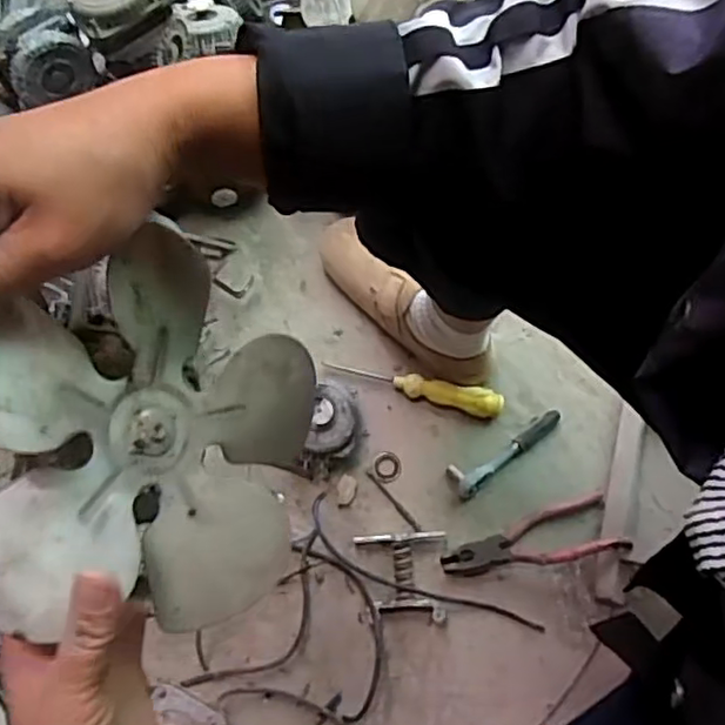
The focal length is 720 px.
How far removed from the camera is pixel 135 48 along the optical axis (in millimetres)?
679

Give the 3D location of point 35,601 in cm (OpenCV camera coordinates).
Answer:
(-13.1, 9.6, 28.2)

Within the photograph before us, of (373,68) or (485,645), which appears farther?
(485,645)

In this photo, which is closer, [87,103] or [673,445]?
[87,103]

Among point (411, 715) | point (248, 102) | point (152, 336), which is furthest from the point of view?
point (411, 715)

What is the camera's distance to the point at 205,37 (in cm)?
78.1

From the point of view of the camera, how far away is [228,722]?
69.3 cm

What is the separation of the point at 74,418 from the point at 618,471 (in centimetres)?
65.1

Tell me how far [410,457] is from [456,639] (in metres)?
0.195

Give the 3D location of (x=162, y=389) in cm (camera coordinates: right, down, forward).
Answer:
(-9.2, 1.3, 32.8)

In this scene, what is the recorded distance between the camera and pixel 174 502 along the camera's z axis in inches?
12.76

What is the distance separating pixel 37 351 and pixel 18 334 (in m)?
0.010

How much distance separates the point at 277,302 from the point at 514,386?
29.3 cm

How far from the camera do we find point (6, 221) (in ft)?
0.835

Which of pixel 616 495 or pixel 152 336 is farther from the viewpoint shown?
pixel 616 495

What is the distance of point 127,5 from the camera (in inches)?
24.81

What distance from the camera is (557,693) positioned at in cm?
73.3

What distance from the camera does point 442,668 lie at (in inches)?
29.55

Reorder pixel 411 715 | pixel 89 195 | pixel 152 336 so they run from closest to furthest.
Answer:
pixel 89 195, pixel 152 336, pixel 411 715

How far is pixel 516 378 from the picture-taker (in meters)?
0.831

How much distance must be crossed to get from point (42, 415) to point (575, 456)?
2.106ft

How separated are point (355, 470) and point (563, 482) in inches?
8.98

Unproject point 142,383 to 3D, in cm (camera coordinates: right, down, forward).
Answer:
(-10.0, 1.0, 32.1)
